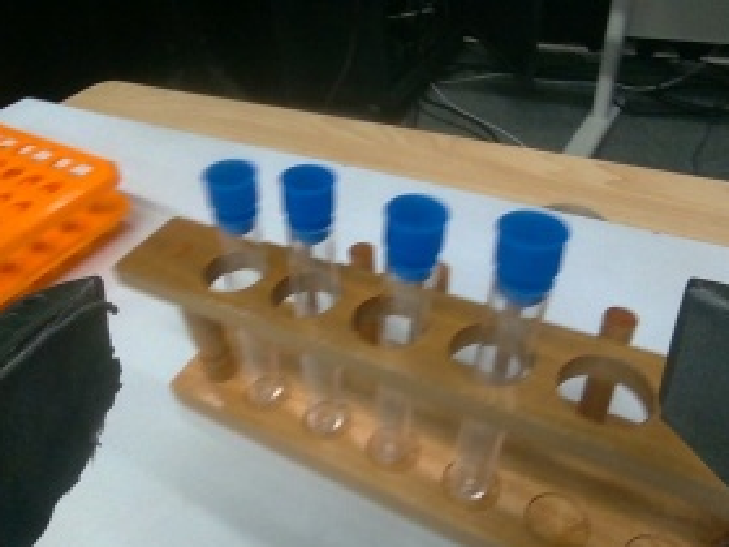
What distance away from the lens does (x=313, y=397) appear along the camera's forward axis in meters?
0.216

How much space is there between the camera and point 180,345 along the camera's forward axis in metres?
0.286

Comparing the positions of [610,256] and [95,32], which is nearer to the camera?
[610,256]

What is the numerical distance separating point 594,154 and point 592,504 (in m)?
1.489

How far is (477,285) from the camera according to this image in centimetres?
30.2

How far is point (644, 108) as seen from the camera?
1.689 metres

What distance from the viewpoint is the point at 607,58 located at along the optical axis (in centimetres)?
150.3

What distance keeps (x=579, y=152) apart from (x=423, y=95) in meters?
0.622

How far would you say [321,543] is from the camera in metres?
0.206

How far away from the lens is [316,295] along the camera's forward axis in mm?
176

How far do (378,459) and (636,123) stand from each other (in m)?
1.678

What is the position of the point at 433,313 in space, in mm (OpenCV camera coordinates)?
(20, 12, 170)

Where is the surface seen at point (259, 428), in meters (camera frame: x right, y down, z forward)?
(-0.043, 0.063, 0.230)

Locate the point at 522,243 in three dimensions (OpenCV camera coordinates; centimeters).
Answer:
(3.4, -0.7, 12.7)

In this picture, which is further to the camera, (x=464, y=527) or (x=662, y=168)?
(x=662, y=168)

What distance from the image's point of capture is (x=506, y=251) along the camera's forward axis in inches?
5.14

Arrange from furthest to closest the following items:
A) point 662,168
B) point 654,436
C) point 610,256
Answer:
point 662,168
point 610,256
point 654,436

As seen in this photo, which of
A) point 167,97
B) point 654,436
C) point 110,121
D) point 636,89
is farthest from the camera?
point 636,89

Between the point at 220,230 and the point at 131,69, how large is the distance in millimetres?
1525

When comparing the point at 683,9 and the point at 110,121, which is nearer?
the point at 110,121

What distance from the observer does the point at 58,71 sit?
127.8 cm

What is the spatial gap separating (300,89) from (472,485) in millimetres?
1527

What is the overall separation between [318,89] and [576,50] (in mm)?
1025
